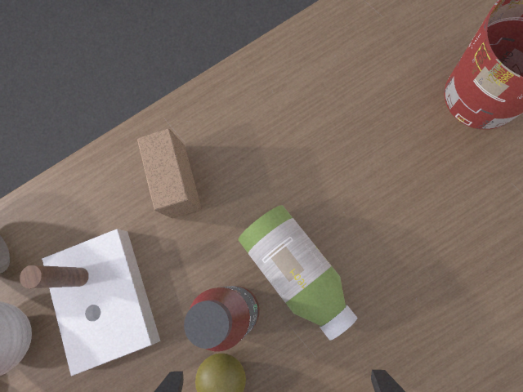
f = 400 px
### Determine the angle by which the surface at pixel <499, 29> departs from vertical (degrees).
2

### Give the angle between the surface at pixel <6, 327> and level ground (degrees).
64

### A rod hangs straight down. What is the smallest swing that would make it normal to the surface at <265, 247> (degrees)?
22

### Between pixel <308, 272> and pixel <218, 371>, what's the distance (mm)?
109

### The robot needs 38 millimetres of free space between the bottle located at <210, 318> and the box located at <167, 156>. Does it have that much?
yes

